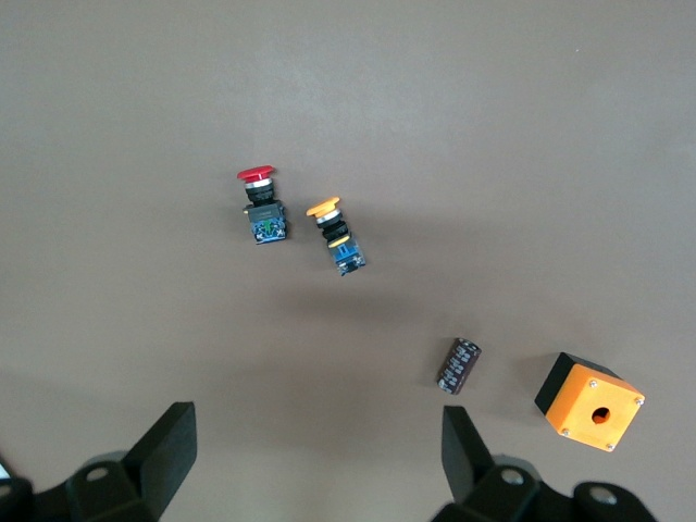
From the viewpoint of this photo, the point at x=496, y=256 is 48.2 centimetres away.
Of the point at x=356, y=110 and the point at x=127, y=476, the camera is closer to the point at x=127, y=476.
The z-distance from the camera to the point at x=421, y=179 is 45.9 centimetres.
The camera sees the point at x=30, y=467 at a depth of 54.2 centimetres.
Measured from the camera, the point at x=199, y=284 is 48.5 centimetres away.
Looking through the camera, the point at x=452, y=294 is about 49.3 centimetres away.
